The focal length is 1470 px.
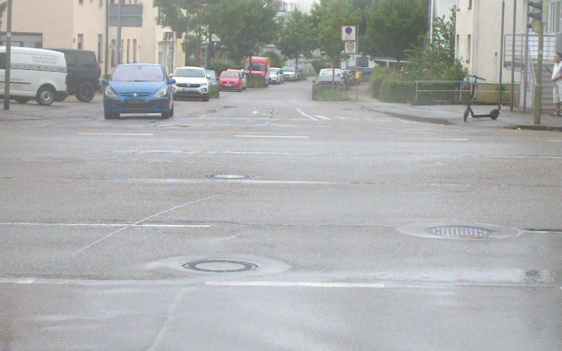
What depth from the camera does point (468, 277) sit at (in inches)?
518

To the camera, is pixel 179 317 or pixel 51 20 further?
pixel 51 20

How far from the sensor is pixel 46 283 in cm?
1248

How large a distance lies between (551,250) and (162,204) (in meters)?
5.24

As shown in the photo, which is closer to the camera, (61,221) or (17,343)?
(17,343)

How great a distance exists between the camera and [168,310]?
36.7 ft

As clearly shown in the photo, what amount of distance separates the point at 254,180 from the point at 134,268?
7446 millimetres

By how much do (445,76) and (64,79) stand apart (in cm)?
3149

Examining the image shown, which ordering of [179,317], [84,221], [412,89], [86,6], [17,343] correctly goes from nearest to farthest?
[17,343], [179,317], [84,221], [86,6], [412,89]

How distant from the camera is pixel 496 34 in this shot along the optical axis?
243 ft

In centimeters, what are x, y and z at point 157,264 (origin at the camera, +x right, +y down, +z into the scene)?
(-114, 82, 1364)

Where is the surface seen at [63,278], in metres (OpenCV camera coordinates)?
(-1.89, 0.89, 12.84)

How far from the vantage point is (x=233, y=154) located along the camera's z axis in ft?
80.6

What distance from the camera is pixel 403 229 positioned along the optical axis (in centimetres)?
1594

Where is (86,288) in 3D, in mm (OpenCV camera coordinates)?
(-1637, 943, 12416)

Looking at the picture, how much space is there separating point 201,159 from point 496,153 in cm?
516

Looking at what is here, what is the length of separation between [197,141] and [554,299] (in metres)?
15.4

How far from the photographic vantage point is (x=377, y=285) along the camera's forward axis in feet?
41.4

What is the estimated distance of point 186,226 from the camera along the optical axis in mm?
16077

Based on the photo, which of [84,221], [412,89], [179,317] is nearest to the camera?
[179,317]

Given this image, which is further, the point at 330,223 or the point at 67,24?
the point at 67,24

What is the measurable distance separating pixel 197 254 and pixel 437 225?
330 cm

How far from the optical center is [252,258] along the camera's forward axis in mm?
13992
